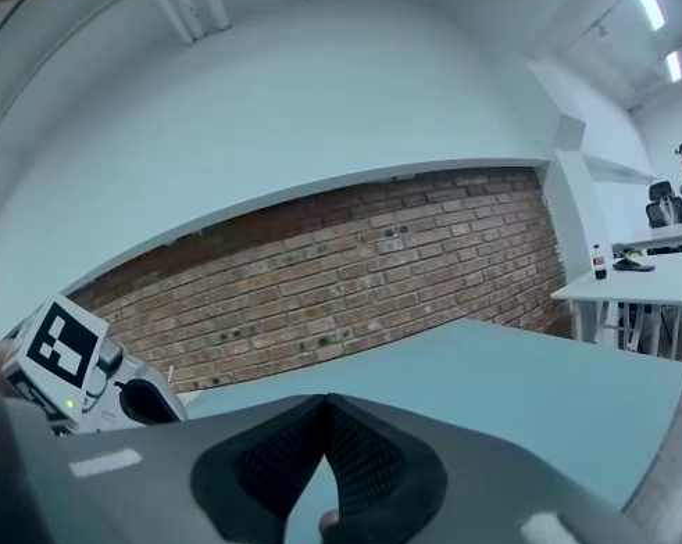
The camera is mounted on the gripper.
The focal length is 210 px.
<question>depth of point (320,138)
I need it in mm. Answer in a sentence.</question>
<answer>Point (320,138) appears at a camera distance of 726 mm.</answer>
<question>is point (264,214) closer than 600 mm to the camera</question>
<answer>no</answer>
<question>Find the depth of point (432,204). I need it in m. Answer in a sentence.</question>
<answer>The distance from the camera to point (432,204) is 0.874 m.</answer>
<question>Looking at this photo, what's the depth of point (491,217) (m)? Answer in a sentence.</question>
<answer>Measured from the camera, point (491,217) is 0.896 m away.</answer>
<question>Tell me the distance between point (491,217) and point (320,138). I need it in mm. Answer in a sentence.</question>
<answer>The segment joining point (491,217) and point (320,138) has a length of 835 mm.</answer>
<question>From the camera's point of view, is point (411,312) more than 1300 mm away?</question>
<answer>no</answer>
